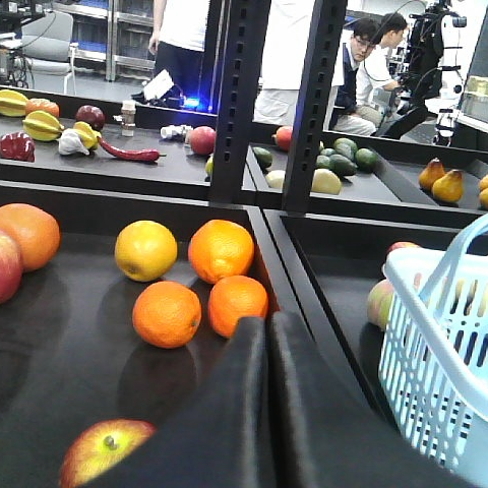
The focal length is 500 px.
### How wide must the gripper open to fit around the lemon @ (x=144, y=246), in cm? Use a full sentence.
Edge to edge, the lemon @ (x=144, y=246) spans 8.1 cm.

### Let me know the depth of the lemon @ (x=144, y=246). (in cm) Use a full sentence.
The picture puts the lemon @ (x=144, y=246) at a depth of 66.9 cm.

